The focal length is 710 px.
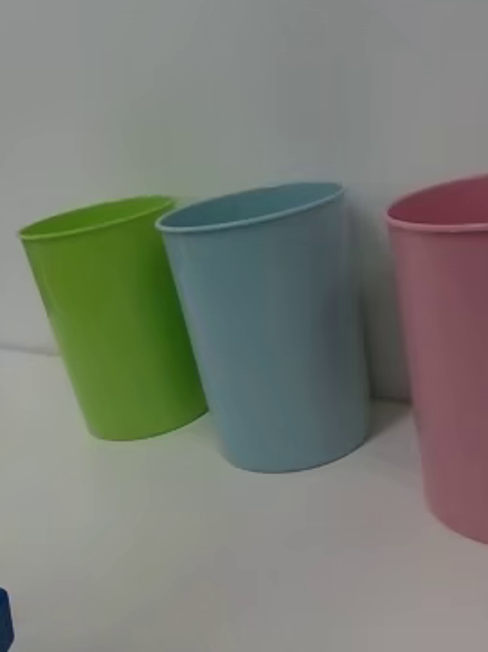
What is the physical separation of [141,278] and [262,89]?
207 mm

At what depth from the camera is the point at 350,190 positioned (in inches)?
25.89

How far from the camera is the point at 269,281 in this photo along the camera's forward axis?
55.4 cm

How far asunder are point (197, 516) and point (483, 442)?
0.247 metres

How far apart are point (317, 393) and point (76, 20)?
48.4 centimetres

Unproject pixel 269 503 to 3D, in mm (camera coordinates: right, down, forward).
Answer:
(21, 146, 572)

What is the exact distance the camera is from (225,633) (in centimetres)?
43.7

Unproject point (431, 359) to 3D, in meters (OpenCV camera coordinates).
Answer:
(0.121, 0.022, 0.454)

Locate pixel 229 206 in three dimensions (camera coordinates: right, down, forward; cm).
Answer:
(-1.3, -11.2, 68.9)

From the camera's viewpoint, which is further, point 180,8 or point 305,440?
point 180,8

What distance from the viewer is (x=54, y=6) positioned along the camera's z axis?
797 mm

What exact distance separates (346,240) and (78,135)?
405mm

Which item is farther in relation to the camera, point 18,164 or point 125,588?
point 18,164

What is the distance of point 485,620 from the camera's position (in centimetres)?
40.2

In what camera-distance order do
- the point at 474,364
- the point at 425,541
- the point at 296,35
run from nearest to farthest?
the point at 474,364, the point at 425,541, the point at 296,35

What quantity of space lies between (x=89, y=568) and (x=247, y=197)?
14.45 inches

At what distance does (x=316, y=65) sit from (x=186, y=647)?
48.1 cm

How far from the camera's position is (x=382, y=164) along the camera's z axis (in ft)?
2.062

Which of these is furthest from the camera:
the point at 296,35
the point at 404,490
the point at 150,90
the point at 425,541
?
the point at 150,90

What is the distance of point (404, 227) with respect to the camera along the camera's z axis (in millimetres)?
432

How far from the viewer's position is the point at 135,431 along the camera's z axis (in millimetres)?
736

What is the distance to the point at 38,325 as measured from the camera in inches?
42.13

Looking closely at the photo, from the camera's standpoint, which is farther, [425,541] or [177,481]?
[177,481]
